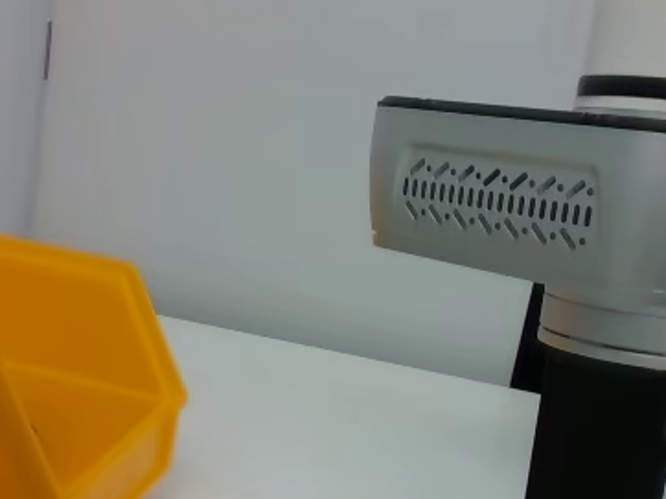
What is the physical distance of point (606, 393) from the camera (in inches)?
11.13

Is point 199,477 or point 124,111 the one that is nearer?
point 199,477

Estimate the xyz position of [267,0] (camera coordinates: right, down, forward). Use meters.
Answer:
(-0.048, -0.180, 0.827)

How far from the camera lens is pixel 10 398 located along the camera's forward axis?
1.301ft

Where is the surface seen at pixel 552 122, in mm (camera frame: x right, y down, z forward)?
(51, -29, 266)

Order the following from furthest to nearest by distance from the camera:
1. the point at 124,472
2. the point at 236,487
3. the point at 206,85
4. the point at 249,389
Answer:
the point at 206,85 → the point at 249,389 → the point at 236,487 → the point at 124,472

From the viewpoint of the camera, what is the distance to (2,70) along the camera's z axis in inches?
31.58

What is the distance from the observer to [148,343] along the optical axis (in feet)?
1.717

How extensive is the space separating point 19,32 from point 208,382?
29.7 cm

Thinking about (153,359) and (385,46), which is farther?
(385,46)

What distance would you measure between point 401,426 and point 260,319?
0.210 meters

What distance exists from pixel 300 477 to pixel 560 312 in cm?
34.3

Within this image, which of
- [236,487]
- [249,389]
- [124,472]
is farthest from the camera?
[249,389]

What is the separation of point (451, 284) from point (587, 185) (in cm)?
58.6

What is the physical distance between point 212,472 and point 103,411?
92 mm

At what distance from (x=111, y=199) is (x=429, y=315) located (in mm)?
266

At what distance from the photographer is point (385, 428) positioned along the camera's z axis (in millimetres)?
695

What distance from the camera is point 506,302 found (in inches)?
33.04

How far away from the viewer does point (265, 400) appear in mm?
708

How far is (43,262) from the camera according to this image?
52.5 cm

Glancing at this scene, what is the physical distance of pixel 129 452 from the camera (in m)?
0.470

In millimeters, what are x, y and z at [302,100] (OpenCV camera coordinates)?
(-23, -110, 838)

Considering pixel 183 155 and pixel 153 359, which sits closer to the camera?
pixel 153 359
